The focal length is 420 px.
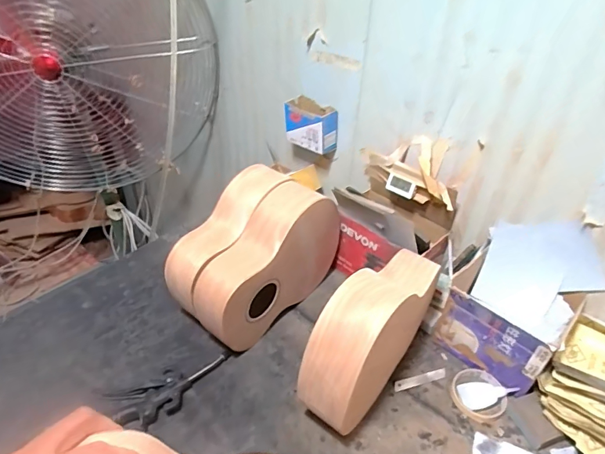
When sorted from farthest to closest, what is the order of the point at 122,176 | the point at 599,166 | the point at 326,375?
the point at 122,176
the point at 599,166
the point at 326,375

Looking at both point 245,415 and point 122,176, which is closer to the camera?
point 245,415

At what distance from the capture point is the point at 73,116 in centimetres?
104.8

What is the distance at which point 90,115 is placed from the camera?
1.049 meters

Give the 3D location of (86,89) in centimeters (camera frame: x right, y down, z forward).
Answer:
(-51.1, -32.5, 99.7)

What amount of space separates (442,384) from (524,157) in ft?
1.272

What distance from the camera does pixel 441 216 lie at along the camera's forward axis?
79.0cm

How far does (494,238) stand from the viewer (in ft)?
2.414

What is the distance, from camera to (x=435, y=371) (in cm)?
71.7

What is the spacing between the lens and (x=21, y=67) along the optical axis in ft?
2.997

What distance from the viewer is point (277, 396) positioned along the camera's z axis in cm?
67.4

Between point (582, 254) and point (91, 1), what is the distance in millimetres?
1022

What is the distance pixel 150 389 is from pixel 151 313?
0.176 meters

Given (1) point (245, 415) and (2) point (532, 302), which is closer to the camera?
(1) point (245, 415)

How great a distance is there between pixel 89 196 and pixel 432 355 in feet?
5.254

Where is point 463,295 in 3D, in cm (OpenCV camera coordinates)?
(25.5, 10.9, 66.8)

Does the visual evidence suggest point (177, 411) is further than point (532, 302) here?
No

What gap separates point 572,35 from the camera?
55.3cm

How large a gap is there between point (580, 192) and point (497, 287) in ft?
0.713

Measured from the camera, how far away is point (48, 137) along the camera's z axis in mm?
1081

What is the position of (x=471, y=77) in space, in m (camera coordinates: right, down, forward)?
(0.263, -0.233, 0.655)

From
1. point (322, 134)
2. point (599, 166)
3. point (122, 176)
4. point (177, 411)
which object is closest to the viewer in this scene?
point (599, 166)

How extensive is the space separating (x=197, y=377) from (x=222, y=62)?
0.749 meters
